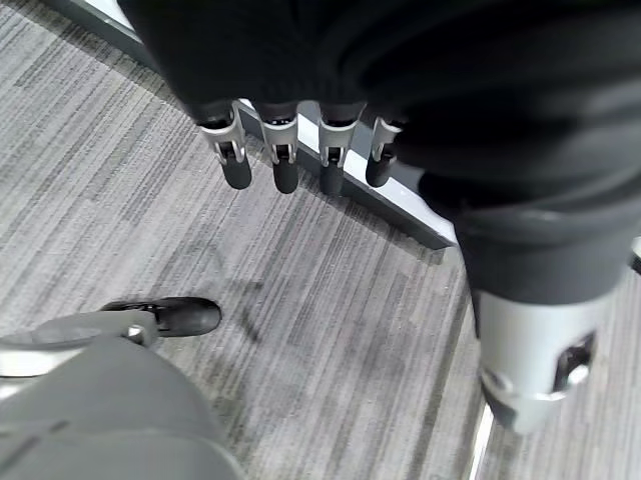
### Say the depth of point x=584, y=314. (Unit: cm) Just the number.
6.0

### From where the camera sits, does point x=372, y=438 lie nearer than point x=571, y=344?
No

### From where the camera stands, is point x=431, y=71 or point x=208, y=181 closer?
point x=431, y=71

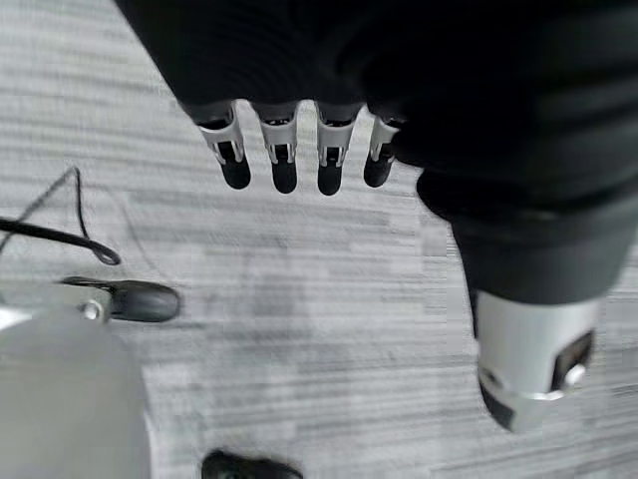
### Say the depth of point x=378, y=243. (Unit: cm) Just the number.
69.7

### From where the camera sits, does point x=260, y=42 lie nearer than point x=273, y=398?
Yes

### From where the camera stands, is point x=498, y=451 or point x=241, y=344 closer?
point x=241, y=344

